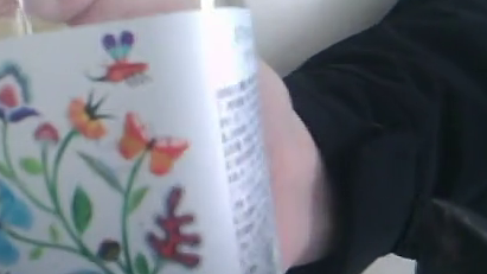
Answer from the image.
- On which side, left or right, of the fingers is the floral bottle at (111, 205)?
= left
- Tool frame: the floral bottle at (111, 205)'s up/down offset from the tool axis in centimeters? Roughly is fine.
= 2 up
